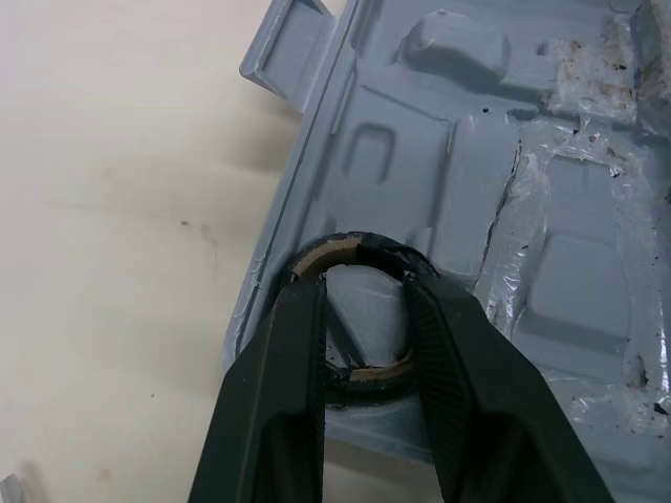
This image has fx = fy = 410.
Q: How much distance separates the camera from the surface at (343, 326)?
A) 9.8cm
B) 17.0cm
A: A) 9.8cm
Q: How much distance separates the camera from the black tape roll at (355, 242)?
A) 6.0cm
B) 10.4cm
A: B) 10.4cm
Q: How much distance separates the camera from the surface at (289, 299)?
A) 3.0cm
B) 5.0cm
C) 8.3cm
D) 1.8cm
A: C) 8.3cm
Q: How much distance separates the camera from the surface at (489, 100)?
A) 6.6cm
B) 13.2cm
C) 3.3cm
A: B) 13.2cm
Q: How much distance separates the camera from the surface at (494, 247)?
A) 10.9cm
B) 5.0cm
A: A) 10.9cm
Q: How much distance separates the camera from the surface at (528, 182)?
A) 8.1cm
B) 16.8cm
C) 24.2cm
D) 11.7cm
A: D) 11.7cm
